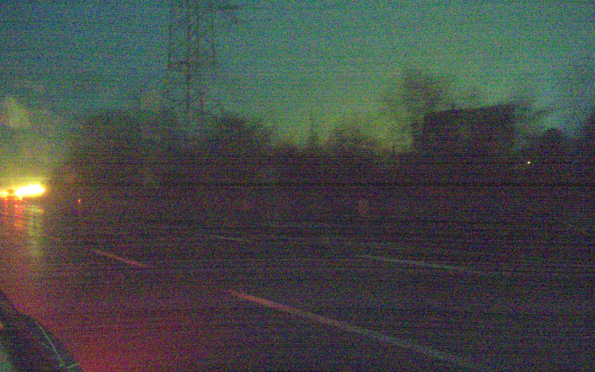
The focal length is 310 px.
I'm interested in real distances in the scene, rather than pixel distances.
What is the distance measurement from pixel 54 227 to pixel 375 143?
18636 millimetres

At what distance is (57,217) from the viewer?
21230mm

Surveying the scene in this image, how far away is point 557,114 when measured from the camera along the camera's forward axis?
15880 millimetres

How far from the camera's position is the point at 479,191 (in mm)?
17337

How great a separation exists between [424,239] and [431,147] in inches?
229

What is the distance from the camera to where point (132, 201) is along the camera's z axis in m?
36.8

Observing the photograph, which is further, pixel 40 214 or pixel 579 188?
pixel 40 214

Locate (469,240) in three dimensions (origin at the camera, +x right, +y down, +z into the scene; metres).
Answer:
(9.86, 3.00, 17.29)

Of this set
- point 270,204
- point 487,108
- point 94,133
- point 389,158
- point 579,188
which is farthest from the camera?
point 94,133

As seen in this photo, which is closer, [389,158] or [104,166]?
[389,158]

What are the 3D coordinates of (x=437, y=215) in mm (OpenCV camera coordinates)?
(7919, 1650, 16922)

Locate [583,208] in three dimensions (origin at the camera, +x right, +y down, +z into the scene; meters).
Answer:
(13.52, 1.06, 14.37)

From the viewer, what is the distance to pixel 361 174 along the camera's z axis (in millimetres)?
21113

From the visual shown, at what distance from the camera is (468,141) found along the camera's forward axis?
17.5 meters

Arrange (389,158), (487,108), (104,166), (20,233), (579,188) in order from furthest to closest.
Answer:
(104,166) > (389,158) > (487,108) > (579,188) > (20,233)

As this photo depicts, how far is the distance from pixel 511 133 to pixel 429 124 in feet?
16.4

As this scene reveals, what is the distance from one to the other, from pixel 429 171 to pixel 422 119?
5711 millimetres

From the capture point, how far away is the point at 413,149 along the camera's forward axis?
19394mm

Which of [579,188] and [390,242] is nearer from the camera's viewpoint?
[579,188]

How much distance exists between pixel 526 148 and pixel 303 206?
43.5 feet

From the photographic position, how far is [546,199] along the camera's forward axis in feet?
50.7

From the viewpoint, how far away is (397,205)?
18477mm

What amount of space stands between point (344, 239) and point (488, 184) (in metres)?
9.20
